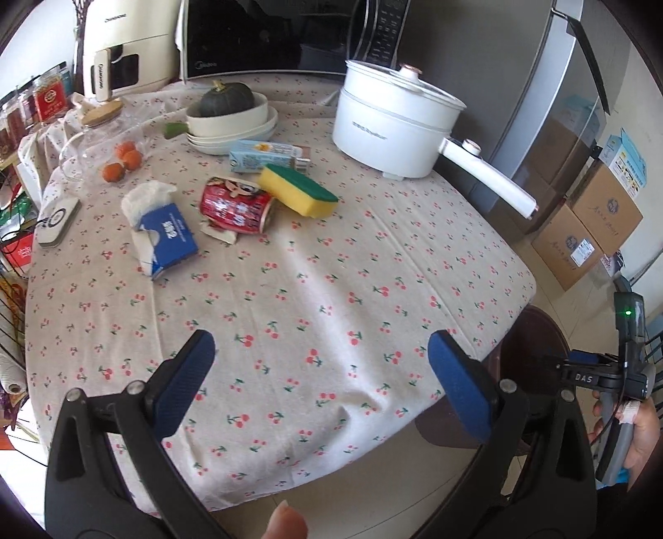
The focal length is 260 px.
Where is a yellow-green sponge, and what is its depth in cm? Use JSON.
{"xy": [295, 190], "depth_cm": 27.8}
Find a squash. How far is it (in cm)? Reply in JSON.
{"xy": [231, 98], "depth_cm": 34.1}
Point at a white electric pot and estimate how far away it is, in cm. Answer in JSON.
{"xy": [394, 122], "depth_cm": 34.5}
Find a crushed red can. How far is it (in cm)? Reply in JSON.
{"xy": [238, 206], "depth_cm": 26.5}
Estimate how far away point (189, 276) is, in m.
0.25
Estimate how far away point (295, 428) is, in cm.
17.1
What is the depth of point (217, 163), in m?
0.37
